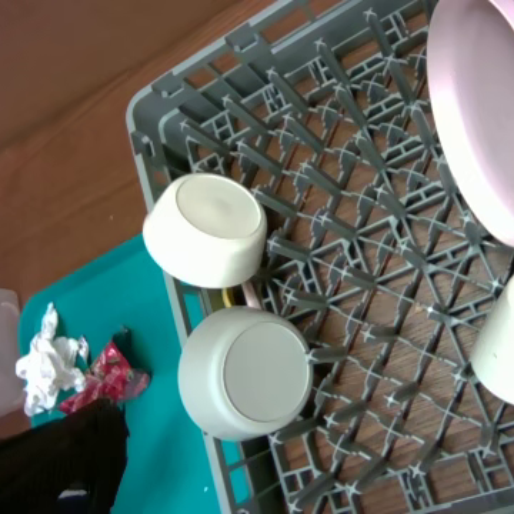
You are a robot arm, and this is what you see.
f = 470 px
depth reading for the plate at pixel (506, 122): 33.9 cm
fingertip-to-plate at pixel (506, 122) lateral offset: right by 13.4 cm
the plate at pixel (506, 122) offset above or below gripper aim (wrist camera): up by 1.9 cm
